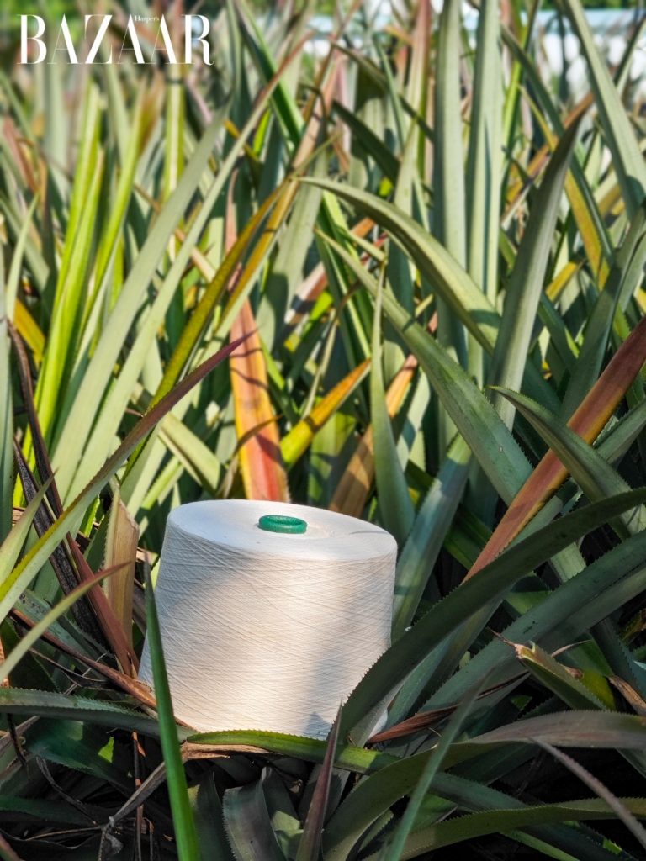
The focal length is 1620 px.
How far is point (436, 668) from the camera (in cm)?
127.3
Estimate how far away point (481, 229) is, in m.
1.62
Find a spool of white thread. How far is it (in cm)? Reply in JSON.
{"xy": [269, 615], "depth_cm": 123.3}
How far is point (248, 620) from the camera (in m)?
1.23
